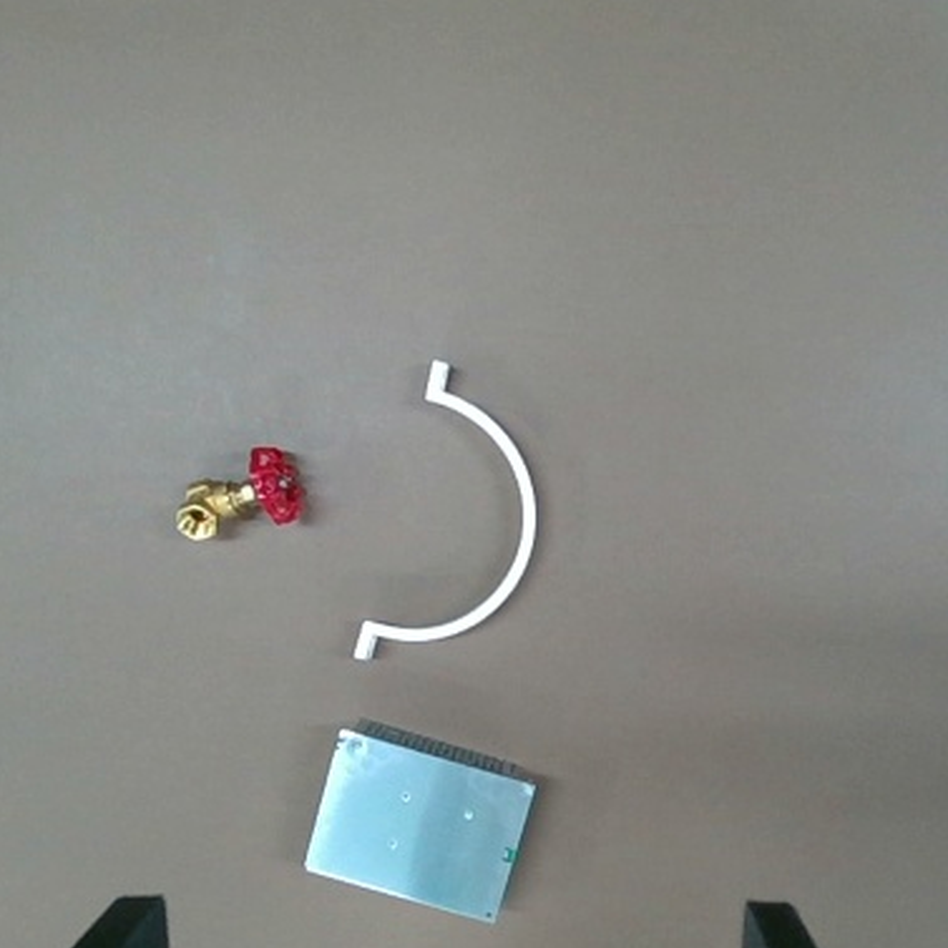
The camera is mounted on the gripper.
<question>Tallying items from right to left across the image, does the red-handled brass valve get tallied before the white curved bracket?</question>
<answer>No.</answer>
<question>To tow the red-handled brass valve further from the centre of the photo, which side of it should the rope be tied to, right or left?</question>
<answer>Left.</answer>
